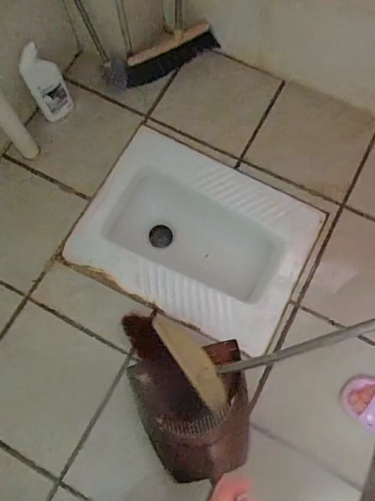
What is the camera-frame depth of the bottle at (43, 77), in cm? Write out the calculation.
Edges: (25, 46), (64, 117)
Physical size parallel to the image plane ~ 21.7 cm
Size in the image = sqrt((64 - 25)**2 + (117 - 46)**2) = 81 px
Focal length ~ 400 px
Distance from the camera = focal length * physical size / size in the image = 400 * 21.7 / 81 = 107.2 cm
